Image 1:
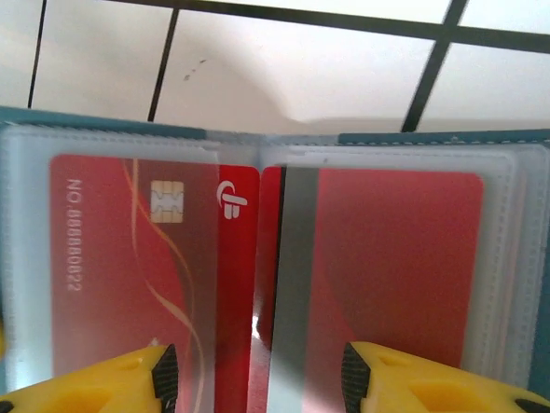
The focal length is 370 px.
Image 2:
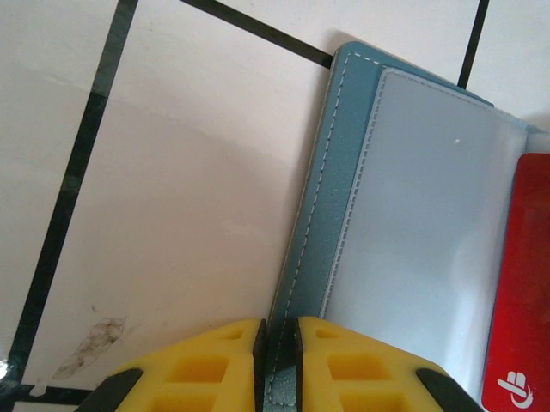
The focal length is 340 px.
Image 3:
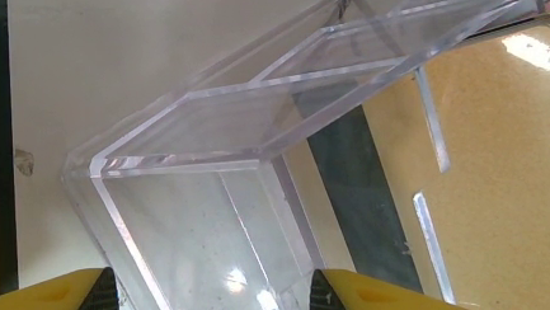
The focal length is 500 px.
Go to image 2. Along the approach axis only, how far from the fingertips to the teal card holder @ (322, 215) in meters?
0.015
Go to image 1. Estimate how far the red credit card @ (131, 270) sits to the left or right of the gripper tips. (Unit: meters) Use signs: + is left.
0.032
